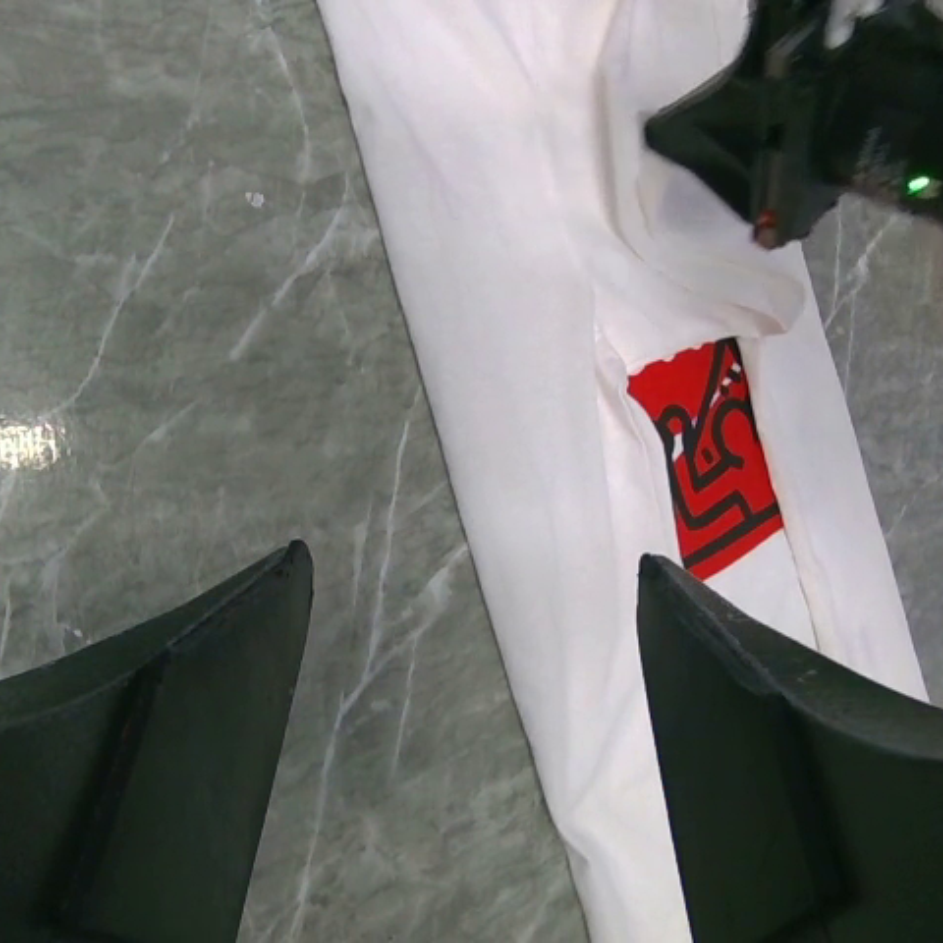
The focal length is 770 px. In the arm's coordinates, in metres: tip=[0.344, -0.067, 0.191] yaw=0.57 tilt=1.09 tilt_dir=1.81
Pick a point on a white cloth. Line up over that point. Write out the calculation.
White cloth: pixel (564, 260)
Where the gripper would land: (250, 566)
Offset right in the picture ≈ 0.141 m
Offset up in the picture ≈ 0.152 m
Picture right, in the arm's axes = (cos(yaw), sin(yaw)) = (cos(0.57), sin(0.57)) = (0.842, 0.540)
Picture up, in the arm's axes = (-sin(yaw), cos(yaw)) = (-0.540, 0.842)
Move = offset right * picture right + offset up * picture up = 0.141 * (0.842, 0.540) + 0.152 * (-0.540, 0.842) = (0.037, 0.204) m
Target = tip + move = (0.344, -0.067) + (0.037, 0.204) = (0.381, 0.137) m
Distance to move = sqrt(0.037^2 + 0.204^2) = 0.207 m
Lined up before moving (within 0.02 m)? 0.207 >= 0.02, so no
